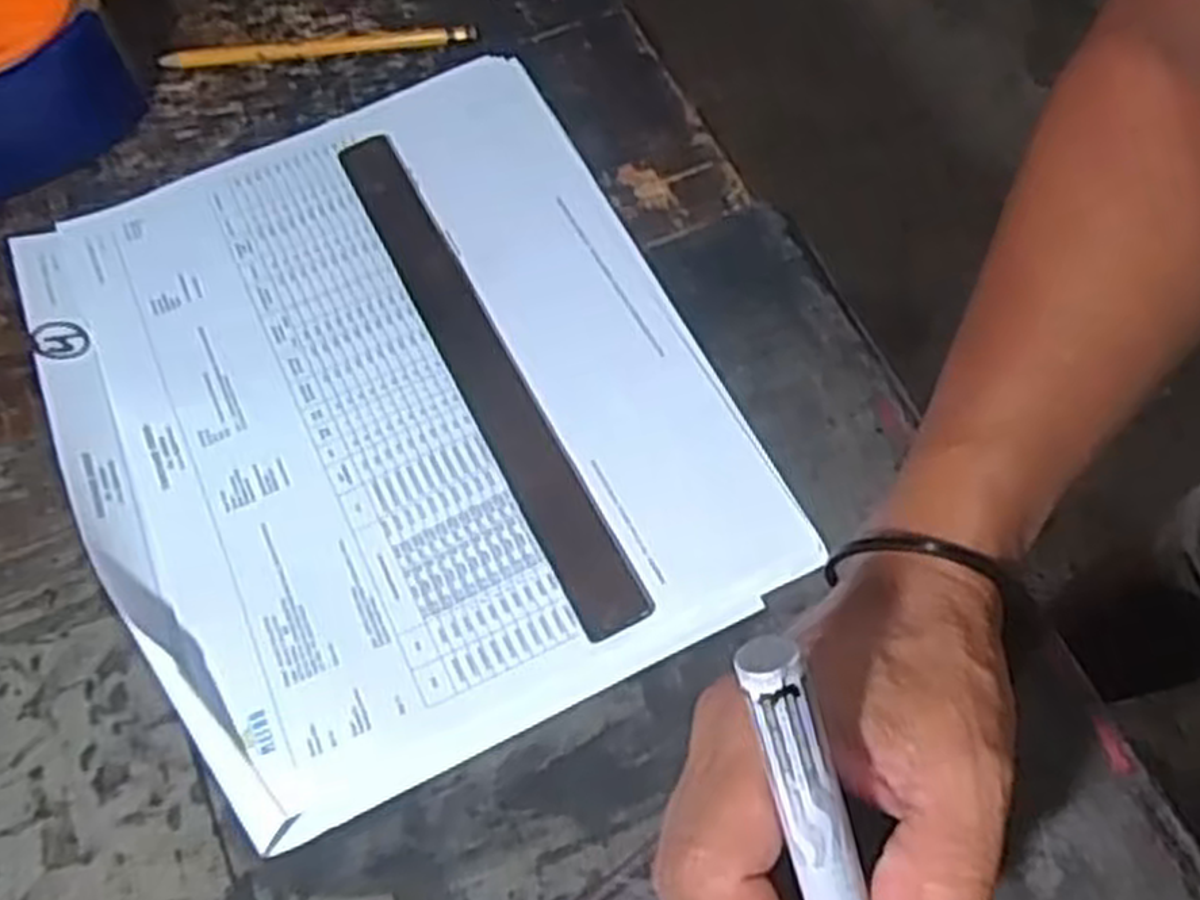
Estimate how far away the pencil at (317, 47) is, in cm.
52.8
